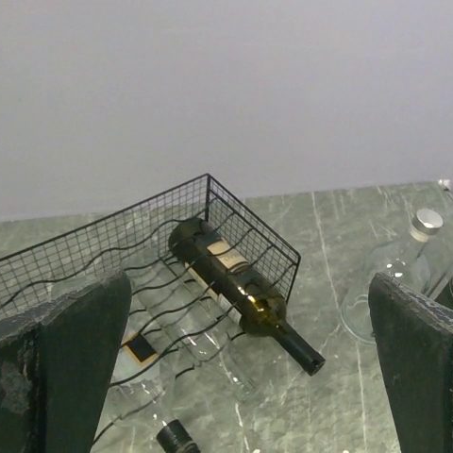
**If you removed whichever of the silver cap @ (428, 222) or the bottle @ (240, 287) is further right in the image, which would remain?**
the bottle

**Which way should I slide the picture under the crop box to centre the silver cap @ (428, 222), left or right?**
left

